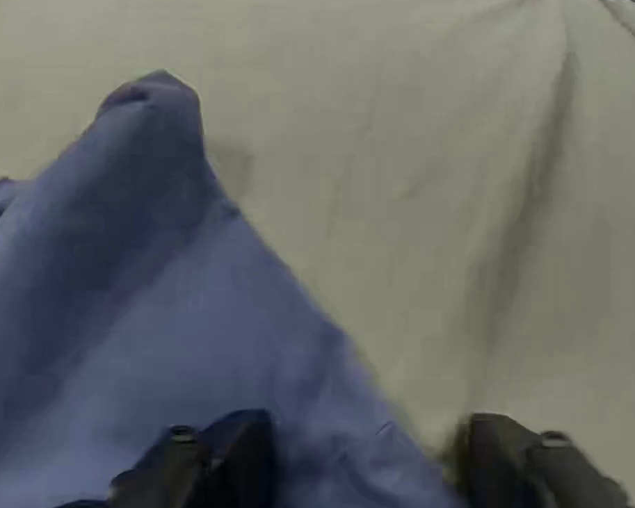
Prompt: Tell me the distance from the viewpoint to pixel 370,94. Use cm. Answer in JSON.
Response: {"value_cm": 19}

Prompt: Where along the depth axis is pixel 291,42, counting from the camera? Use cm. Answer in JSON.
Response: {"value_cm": 22}

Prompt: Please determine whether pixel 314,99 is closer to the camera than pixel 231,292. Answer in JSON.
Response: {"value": false}

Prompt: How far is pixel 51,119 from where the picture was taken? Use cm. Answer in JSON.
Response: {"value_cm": 19}

